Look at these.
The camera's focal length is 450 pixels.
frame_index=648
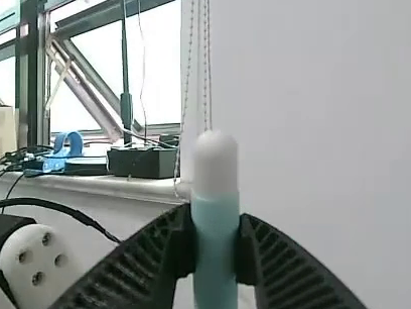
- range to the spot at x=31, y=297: 18 cm
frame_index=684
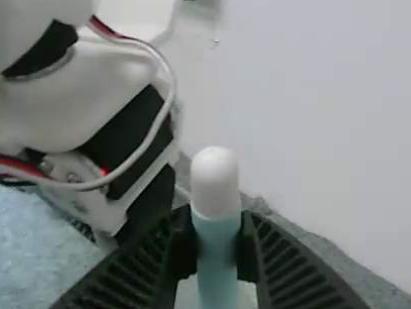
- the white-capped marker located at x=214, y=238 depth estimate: 12 cm
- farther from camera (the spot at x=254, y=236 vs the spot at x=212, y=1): the spot at x=212, y=1
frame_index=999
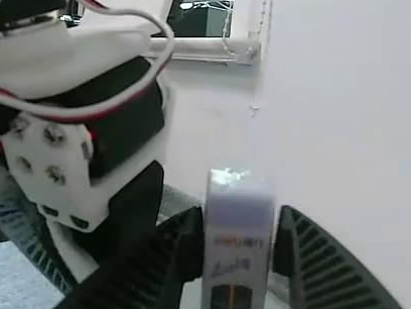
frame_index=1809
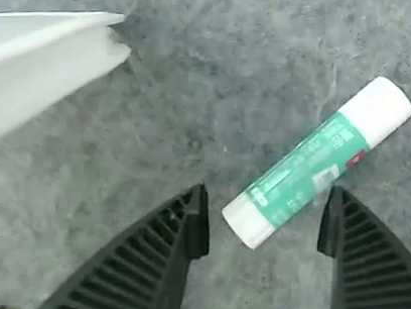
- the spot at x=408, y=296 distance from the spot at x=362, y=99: 9 cm
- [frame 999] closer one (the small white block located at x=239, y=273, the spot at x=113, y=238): the small white block located at x=239, y=273
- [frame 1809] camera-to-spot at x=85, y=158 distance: 21 cm
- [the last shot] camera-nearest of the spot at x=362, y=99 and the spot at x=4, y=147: the spot at x=362, y=99
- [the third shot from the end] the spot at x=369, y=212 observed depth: 47 cm
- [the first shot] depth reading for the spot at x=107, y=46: 141 cm
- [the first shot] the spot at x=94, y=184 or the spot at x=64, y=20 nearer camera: the spot at x=94, y=184
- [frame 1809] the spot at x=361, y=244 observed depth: 10 cm
